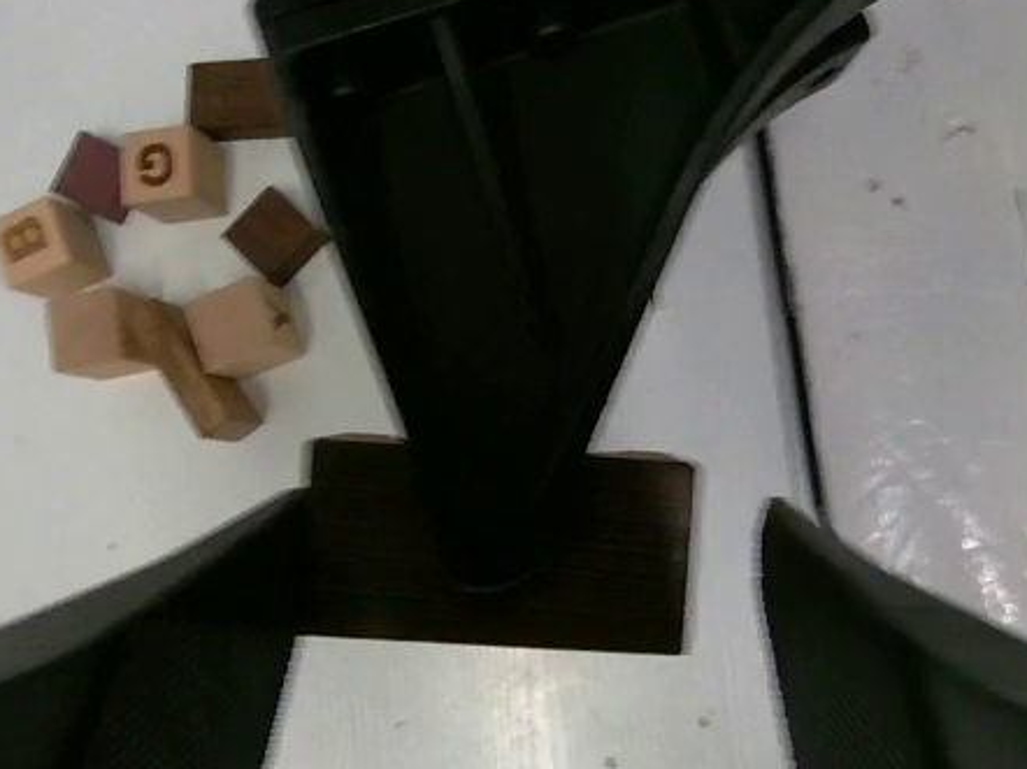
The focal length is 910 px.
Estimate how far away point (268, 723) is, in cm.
12.9
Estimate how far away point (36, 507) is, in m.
0.386
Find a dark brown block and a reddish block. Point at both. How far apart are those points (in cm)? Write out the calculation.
Dark brown block: at (275, 235), depth ≈ 36.7 cm
Reddish block: at (89, 177), depth ≈ 37.9 cm
Gap in the image plane ≈ 8.7 cm
Depth gap = 37.9 - 36.7 = 1.2 cm
Total distance = sqrt(gap in the image plane^2 + depth gap^2) = sqrt(8.7^2 + 1.2^2) = 8.8 cm
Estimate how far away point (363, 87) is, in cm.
12.4
